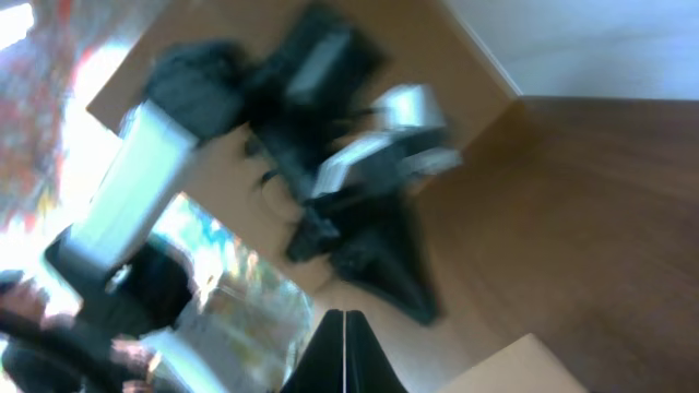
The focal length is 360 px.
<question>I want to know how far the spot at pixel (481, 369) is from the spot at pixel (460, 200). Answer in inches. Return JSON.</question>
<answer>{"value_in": 18.4}</answer>
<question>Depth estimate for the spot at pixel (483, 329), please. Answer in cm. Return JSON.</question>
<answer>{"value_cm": 48.0}</answer>
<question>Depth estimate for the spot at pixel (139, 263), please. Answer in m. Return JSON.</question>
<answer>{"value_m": 0.373}</answer>
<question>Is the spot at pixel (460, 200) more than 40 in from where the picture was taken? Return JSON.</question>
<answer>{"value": false}</answer>
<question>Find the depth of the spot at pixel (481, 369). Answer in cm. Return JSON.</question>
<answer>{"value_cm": 31.9}</answer>
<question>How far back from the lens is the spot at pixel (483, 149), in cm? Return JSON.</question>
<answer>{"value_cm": 82.3}</answer>
